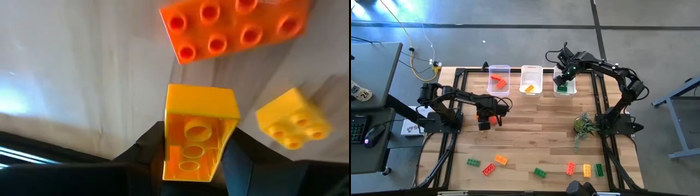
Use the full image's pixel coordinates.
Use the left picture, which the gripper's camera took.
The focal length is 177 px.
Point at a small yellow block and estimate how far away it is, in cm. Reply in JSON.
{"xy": [293, 118], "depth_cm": 10.9}
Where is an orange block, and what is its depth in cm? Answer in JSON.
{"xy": [235, 27], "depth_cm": 8.1}
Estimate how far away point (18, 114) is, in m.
0.193
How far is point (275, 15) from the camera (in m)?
0.075
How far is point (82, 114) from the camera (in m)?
0.172
